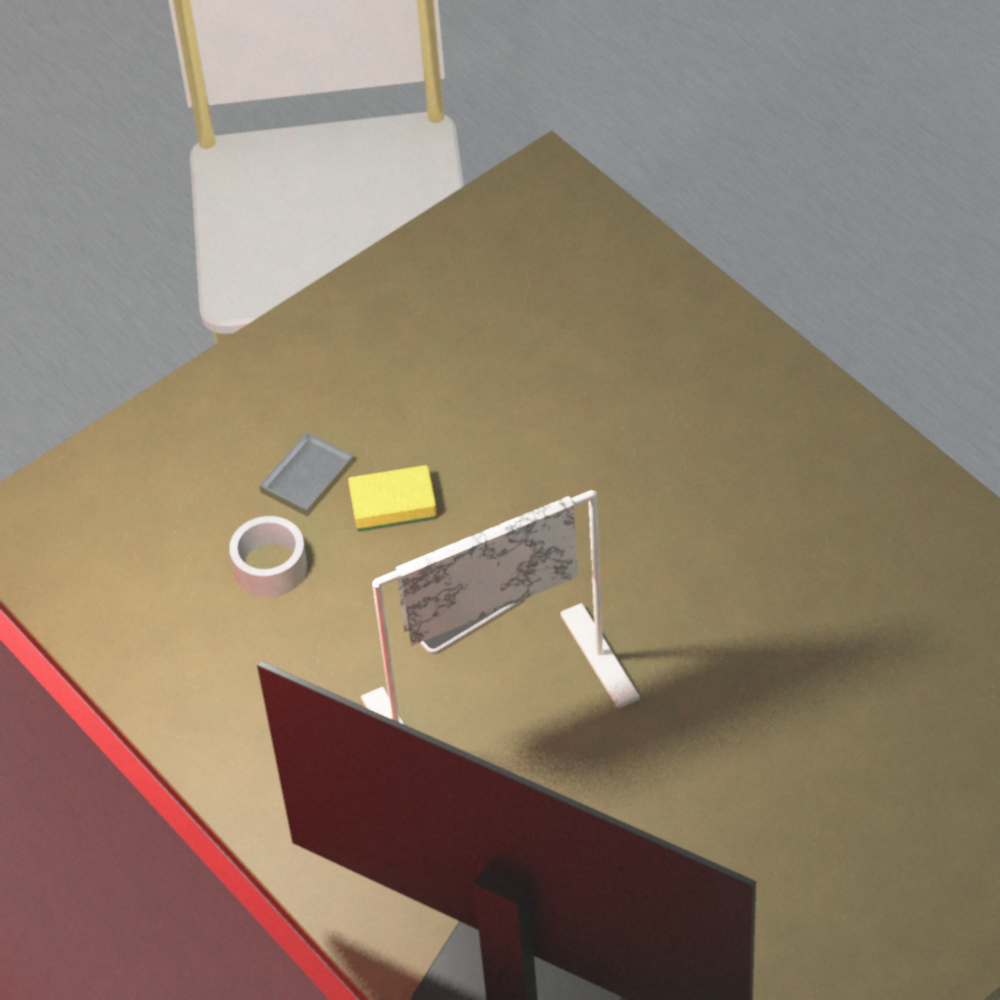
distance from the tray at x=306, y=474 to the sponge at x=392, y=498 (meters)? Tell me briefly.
0.14 meters or so.
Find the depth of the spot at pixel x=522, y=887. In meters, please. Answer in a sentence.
Its depth is about 3.37 meters.
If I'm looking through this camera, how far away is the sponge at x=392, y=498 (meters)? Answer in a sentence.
I'd say 4.03 meters.
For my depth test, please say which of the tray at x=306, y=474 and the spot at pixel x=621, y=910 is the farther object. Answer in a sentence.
The tray at x=306, y=474 lies farther out.
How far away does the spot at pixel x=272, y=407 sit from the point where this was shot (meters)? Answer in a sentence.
I'd say 4.17 meters.
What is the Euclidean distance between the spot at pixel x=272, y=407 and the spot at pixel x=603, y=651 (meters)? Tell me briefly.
approx 0.61 meters
